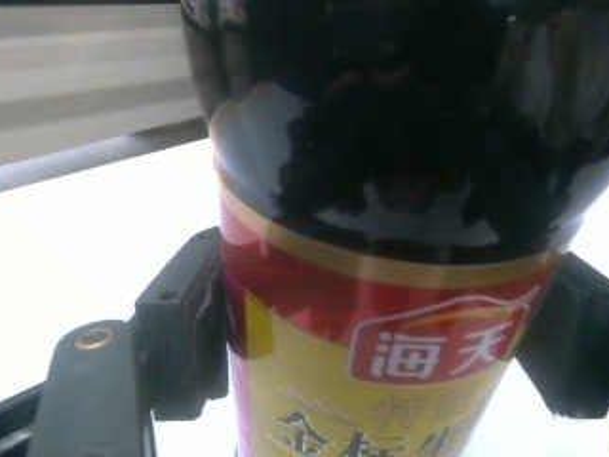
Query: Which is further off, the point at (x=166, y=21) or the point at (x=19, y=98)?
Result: point at (x=166, y=21)
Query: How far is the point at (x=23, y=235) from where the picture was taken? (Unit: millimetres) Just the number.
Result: 261
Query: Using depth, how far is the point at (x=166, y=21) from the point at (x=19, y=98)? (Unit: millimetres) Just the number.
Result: 500
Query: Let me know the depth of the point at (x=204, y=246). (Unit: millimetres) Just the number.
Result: 88
